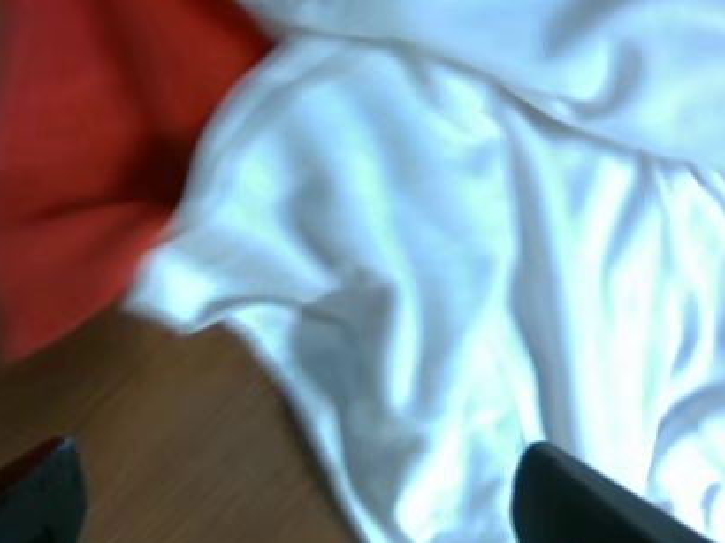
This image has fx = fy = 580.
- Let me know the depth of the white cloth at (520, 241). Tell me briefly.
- The white cloth lies at roughly 20.2cm from the camera.
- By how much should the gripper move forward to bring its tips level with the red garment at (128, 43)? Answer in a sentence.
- Along where the gripper points, the separation between its tips and the red garment is 12.8cm.
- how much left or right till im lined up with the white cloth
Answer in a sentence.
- The arm's lateral step to align the jaws with the white cloth is 7.8cm right.
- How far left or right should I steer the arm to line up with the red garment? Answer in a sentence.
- Relative to the jaws, the side-to-side position of the red garment is 5.6cm left.
